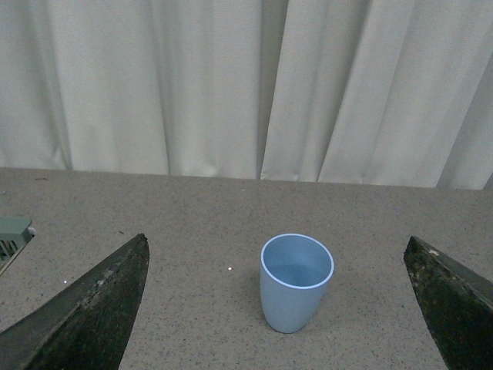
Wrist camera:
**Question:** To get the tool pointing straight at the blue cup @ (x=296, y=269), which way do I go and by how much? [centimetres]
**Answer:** right 5.5, down 21.4

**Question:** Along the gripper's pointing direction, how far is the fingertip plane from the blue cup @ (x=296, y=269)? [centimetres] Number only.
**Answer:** 20.7

